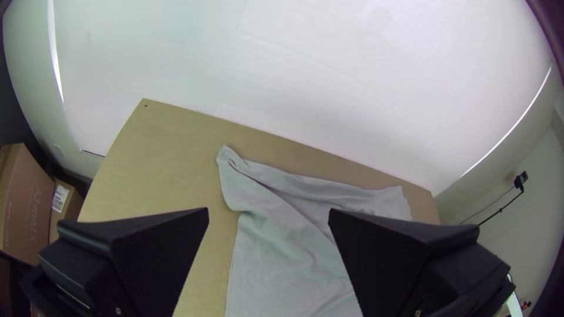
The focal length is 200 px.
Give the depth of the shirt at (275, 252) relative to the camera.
I'd say 36.5 centimetres.

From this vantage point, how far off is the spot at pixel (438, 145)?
It's about 57.6 centimetres away.

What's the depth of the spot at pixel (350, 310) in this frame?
I'd estimate 33.1 centimetres.

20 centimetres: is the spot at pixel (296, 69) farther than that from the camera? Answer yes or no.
yes

